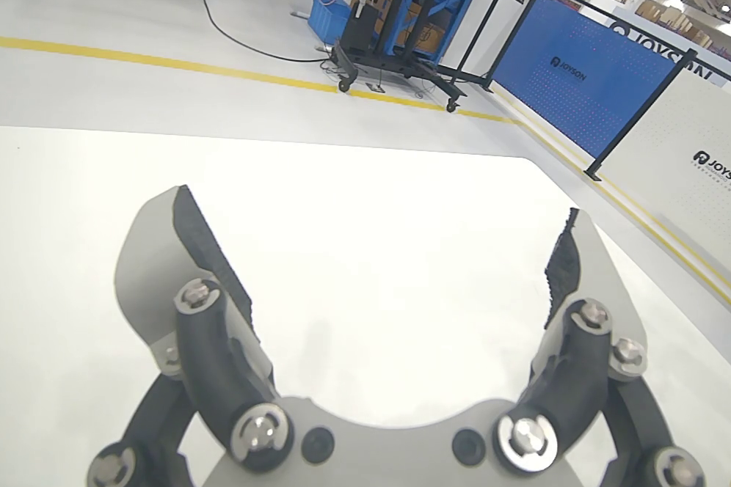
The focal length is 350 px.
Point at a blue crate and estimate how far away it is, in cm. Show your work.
Pixel: (326, 19)
Edges: (323, 41), (333, 1)
Apparent span = √((333 − 323)² + (41 − 1)²) = 41 px
Real span ≈ 34.1 cm
Distance = focal length × real span / apparent span = 350 × 34.1 / 41 = 291.1 cm
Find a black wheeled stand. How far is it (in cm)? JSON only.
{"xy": [353, 51], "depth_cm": 239.9}
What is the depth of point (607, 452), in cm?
32.9
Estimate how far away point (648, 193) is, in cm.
280.4
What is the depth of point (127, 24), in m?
1.77
